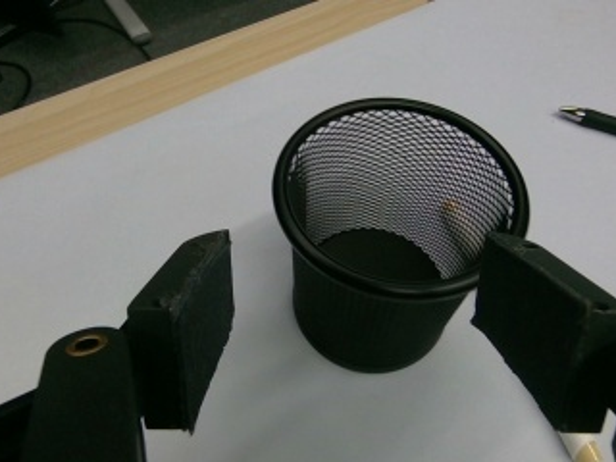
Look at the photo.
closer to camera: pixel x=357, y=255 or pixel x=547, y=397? pixel x=547, y=397
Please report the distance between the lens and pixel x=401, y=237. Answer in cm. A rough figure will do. 24
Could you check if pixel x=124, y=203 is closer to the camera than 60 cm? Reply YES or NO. YES
